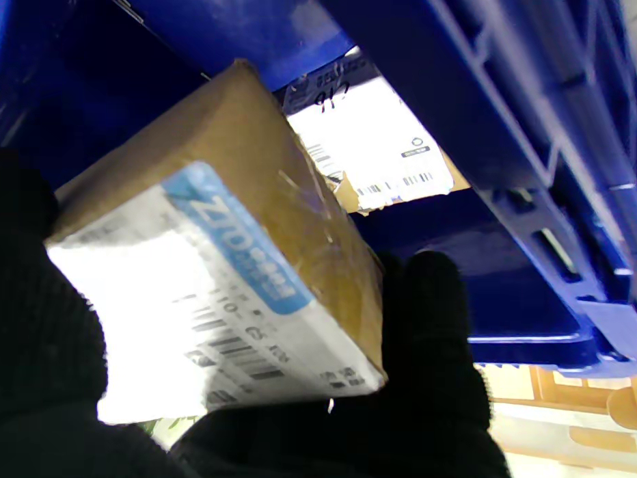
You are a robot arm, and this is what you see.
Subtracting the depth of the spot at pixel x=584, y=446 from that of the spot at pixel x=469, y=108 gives -0.417 m.
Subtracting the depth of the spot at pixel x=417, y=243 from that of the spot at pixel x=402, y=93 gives -0.230 m.
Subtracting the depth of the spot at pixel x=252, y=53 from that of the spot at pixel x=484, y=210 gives 0.048 m.
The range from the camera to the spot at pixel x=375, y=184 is 0.270 m.
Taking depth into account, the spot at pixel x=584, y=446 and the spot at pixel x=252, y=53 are 0.577 m apart.
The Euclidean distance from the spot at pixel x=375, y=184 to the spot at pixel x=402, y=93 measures 0.205 m.
